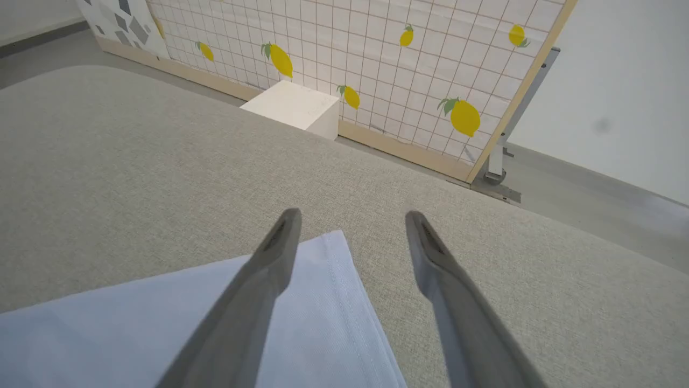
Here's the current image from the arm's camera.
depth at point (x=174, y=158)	11 inches
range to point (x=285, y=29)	31 inches
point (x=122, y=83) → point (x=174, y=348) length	17 inches
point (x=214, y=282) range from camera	8 inches
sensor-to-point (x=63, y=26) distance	56 inches
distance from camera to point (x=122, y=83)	16 inches
